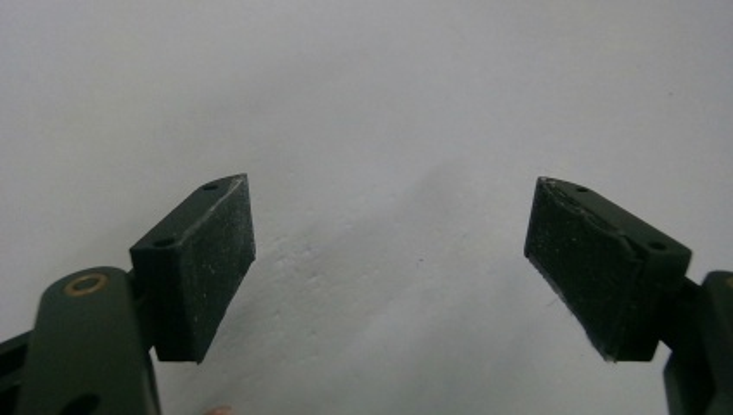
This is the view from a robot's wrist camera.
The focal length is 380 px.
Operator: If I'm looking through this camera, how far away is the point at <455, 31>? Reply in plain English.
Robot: Around 17.9 centimeters.
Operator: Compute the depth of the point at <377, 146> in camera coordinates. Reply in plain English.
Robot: About 14.8 centimeters.
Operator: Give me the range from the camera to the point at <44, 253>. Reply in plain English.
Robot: 11.7 centimeters from the camera.
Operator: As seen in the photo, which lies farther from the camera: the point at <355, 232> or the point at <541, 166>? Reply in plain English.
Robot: It's the point at <541, 166>.
